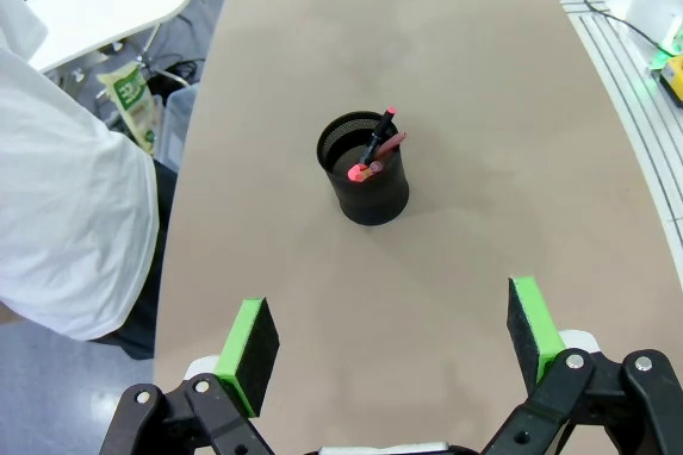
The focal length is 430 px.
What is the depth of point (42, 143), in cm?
44.2
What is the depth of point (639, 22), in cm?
71.8
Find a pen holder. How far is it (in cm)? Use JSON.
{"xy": [372, 201], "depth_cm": 43.5}
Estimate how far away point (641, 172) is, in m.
0.464
